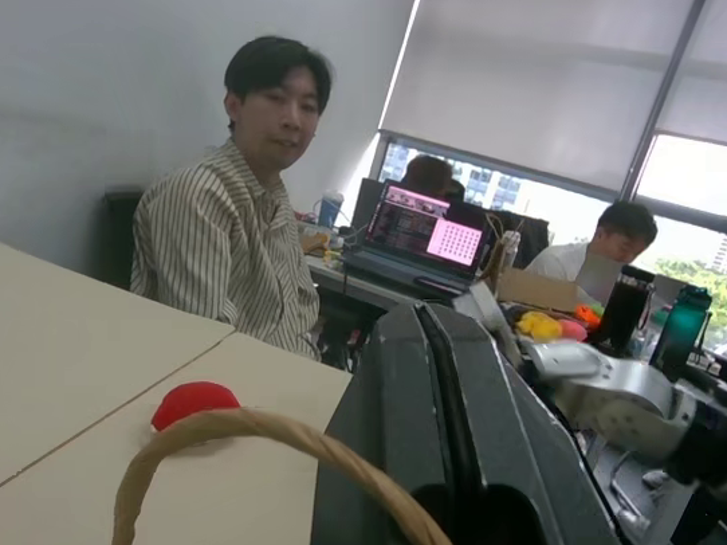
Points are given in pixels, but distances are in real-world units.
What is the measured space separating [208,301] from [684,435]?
32.09 inches

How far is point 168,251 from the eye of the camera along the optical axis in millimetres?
1008

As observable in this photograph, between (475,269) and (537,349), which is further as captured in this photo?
(475,269)

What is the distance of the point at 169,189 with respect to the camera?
3.373ft

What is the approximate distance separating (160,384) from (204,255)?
502mm

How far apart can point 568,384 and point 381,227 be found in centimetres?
102.3

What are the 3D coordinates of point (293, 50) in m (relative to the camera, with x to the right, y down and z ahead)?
(-0.128, -0.402, 0.960)

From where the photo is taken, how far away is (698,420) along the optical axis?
0.388 metres

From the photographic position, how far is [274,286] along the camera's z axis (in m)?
1.121

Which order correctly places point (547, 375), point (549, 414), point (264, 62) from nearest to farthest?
1. point (549, 414)
2. point (547, 375)
3. point (264, 62)

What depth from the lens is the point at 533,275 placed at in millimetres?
1307

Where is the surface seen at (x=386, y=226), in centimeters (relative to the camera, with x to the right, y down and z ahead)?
(6.1, -12.2, 140.7)

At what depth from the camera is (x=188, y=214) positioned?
39.65 inches

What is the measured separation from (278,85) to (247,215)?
25.3 cm

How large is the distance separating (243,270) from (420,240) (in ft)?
1.665

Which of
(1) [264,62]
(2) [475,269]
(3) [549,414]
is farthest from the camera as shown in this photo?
(2) [475,269]

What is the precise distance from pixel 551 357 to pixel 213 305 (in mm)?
726

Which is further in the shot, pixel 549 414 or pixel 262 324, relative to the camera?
pixel 262 324

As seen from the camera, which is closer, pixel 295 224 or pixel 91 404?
pixel 91 404

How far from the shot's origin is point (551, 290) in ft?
4.252

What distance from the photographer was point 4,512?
1.090ft

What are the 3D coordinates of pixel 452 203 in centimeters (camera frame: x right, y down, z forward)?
(23.0, -17.8, 137.2)

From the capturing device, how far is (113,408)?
47.3cm
